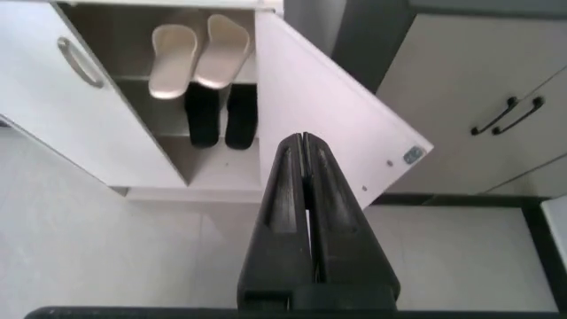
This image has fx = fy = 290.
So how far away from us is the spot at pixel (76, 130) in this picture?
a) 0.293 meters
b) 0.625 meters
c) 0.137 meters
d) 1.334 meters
b) 0.625 meters
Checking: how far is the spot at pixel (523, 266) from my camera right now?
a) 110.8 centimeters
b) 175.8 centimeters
a) 110.8 centimeters
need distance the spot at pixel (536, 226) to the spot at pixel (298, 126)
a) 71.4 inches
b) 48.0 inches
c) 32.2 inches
b) 48.0 inches
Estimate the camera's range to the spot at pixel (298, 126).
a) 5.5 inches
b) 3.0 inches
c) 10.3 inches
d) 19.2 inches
d) 19.2 inches
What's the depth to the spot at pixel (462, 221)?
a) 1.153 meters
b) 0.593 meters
a) 1.153 meters
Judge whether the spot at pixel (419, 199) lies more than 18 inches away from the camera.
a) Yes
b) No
a) Yes
